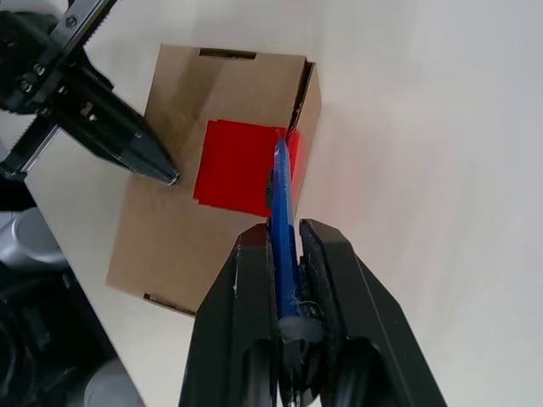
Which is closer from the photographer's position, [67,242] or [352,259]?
[352,259]

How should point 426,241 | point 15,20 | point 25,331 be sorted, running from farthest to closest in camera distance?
point 25,331, point 426,241, point 15,20

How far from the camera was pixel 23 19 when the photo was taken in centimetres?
15.3

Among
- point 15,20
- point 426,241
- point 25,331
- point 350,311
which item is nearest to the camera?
point 350,311

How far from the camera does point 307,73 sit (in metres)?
0.174

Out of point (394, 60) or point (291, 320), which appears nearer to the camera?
point (291, 320)

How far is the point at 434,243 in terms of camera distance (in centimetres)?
21.2

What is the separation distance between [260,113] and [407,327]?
0.135 metres

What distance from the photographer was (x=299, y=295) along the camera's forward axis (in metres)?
0.072

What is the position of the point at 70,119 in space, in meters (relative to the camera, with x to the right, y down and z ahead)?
(-0.102, -0.041, 0.173)

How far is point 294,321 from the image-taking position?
63mm

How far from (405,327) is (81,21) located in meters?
0.189

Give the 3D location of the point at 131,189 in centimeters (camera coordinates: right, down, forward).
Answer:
(-7.6, -0.5, 19.0)

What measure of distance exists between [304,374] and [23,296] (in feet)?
1.422

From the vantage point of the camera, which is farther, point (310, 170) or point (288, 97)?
point (310, 170)

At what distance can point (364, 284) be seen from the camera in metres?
0.066

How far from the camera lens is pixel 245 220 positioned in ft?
0.560

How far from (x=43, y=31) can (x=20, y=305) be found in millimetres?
336

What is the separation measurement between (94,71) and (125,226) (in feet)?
0.285

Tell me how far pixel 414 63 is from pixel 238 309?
223 millimetres

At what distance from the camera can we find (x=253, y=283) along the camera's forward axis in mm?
66

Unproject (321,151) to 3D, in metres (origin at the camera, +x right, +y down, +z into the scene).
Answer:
(0.039, -0.034, 0.234)

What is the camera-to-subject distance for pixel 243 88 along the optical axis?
177mm
